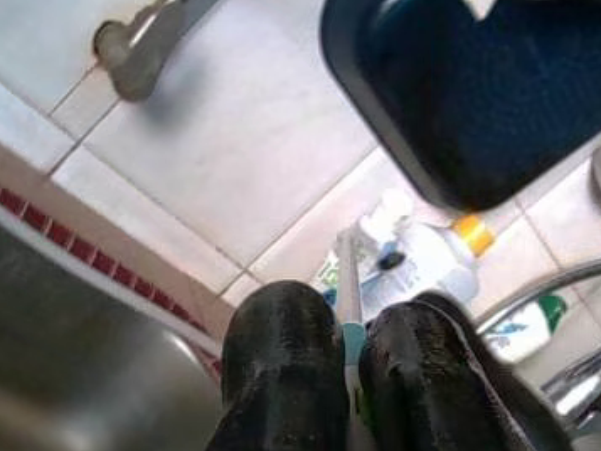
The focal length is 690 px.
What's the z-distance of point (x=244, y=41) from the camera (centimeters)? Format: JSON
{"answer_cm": 53.0}
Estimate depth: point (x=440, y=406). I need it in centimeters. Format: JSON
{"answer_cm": 6.9}
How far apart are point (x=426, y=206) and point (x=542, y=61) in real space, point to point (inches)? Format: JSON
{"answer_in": 7.0}
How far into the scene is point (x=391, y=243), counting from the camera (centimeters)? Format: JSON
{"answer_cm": 53.5}
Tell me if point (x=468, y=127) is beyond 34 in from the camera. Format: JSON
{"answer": false}
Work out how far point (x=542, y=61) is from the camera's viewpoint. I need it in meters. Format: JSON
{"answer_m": 0.567}
